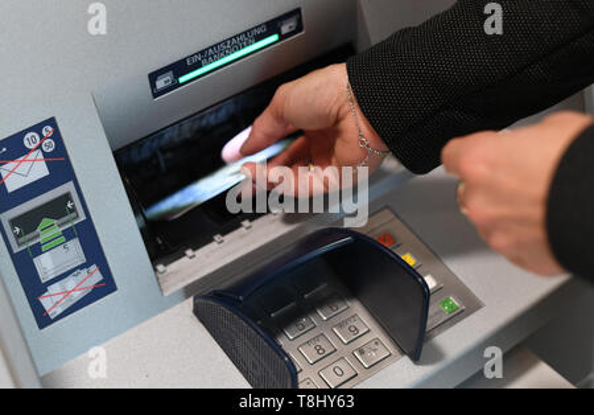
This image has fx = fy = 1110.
- Compute the depth of point [404, 98] in camera coordinates. I need it in centimeters. Round it.
- About 74 cm.
- Check: the green led display at [230, 58] nearer than 170 cm to camera?
- Yes.
- At what distance from the camera does the keypad at [343, 319] appear? I need it in centimeters. Round it.
- About 76 cm.
- Check whether the distance from the camera to the silver bracelet at [361, 132] exceeds 100 cm.
- No.
- What's the camera's distance to the cash dispenser slot at [198, 169]? I need it in centimeters. Round it.
- About 79 cm.
- Based on this photo, what's the distance between the green led display at [230, 58] and the cash dispenser slot at [198, 169]? I need it in centimeters. Round it.
- About 9 cm.
- How far away does point [329, 168] sit from the point where this was shot? I need it in centimeters. Round it.
- About 79 cm.
- Tell me the distance from the viewpoint to point [349, 308]. I need it in centimeters. Round it.
- About 77 cm.
